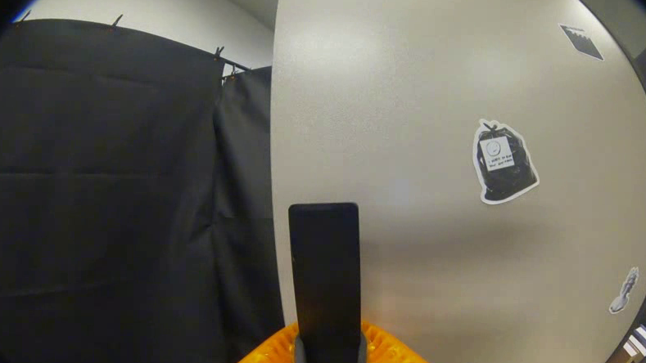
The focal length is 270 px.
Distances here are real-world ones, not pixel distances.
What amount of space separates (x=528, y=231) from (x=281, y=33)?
238 millimetres

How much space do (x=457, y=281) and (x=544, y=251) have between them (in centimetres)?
6.0

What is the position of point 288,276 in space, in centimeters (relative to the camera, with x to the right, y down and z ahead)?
(-2.1, 6.4, 14.5)

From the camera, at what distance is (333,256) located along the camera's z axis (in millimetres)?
105

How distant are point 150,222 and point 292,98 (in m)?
0.68

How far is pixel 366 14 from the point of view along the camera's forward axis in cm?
15.9

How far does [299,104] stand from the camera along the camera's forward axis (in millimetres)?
168

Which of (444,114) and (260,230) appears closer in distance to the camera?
(444,114)

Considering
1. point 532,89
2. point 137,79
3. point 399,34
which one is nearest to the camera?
point 532,89

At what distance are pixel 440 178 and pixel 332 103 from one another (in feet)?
0.27

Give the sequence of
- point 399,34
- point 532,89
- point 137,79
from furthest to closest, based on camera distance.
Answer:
point 137,79, point 399,34, point 532,89

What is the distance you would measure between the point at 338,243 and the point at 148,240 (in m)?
0.72

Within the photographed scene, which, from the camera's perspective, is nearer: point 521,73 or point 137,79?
point 521,73

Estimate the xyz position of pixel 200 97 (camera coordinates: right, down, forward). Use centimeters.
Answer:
(-43.0, -34.2, 80.8)

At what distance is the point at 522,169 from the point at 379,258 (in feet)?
0.34

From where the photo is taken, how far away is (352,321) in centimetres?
10.2

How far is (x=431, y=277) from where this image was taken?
12.9cm

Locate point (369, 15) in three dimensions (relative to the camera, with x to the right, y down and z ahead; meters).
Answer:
(0.033, -0.143, 0.158)

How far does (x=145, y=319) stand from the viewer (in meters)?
0.52

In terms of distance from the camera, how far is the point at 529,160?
11.6cm

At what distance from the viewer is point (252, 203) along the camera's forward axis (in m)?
0.77

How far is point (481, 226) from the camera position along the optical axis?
4.86 inches

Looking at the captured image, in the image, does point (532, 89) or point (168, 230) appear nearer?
point (532, 89)
